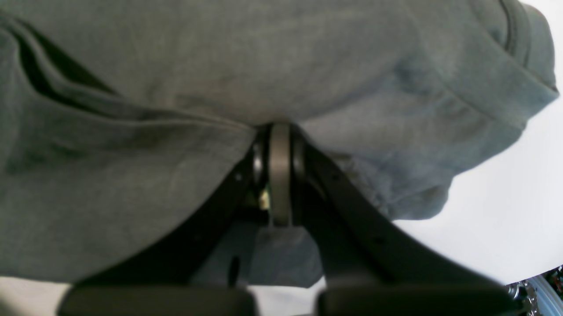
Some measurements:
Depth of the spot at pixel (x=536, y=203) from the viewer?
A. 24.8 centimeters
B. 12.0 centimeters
A. 24.8 centimeters
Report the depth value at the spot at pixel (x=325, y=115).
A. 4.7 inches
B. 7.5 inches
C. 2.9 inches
A. 4.7 inches
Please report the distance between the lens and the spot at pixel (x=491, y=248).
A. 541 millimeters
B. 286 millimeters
B. 286 millimeters
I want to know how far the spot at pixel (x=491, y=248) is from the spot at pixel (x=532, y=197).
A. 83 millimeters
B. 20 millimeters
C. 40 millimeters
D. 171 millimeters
A. 83 millimeters
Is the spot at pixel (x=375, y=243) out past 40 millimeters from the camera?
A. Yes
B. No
A. Yes
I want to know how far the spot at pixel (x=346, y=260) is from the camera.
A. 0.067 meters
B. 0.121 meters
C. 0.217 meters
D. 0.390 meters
A. 0.067 meters
